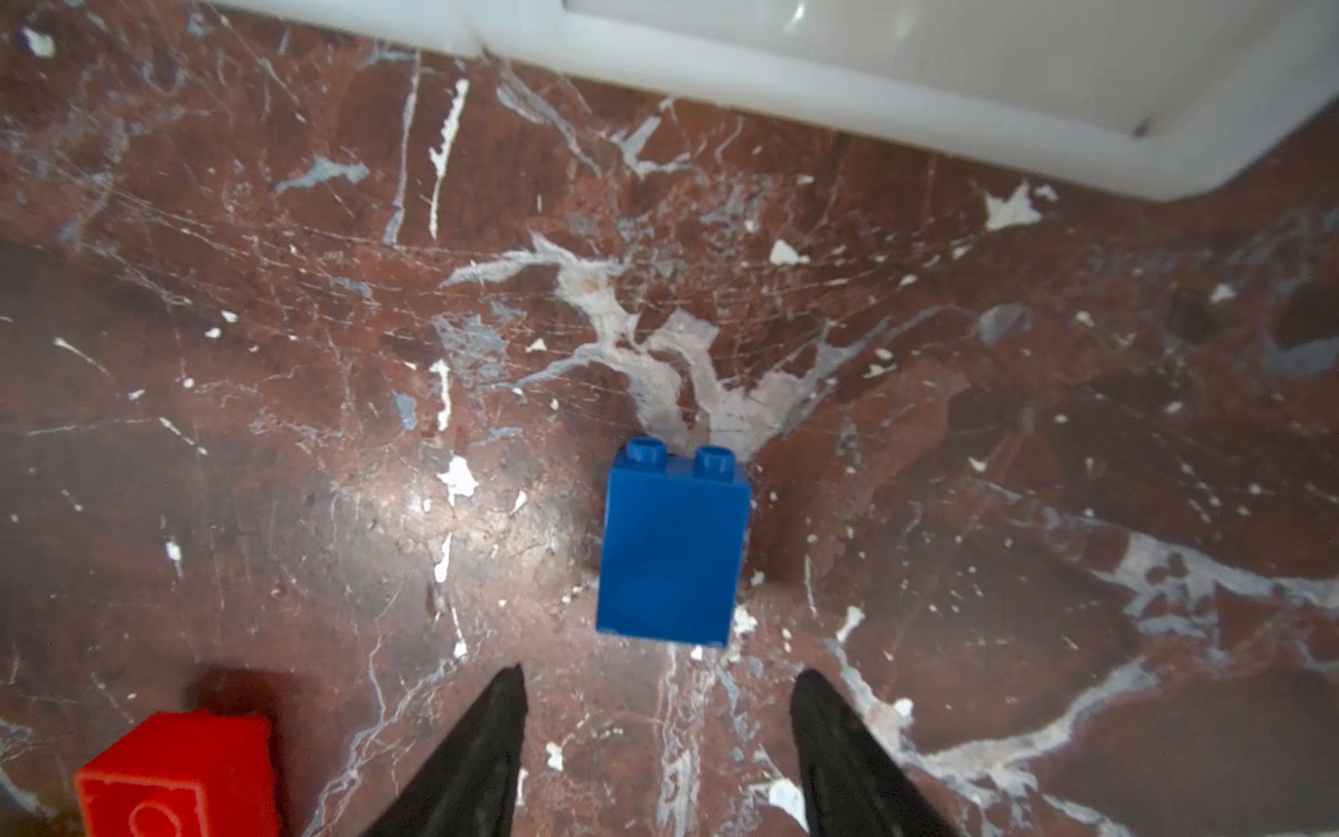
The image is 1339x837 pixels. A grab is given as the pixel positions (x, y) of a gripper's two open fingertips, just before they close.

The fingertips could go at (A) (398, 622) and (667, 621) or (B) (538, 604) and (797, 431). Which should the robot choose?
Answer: B

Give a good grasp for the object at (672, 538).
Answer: [[562, 518], [780, 538]]

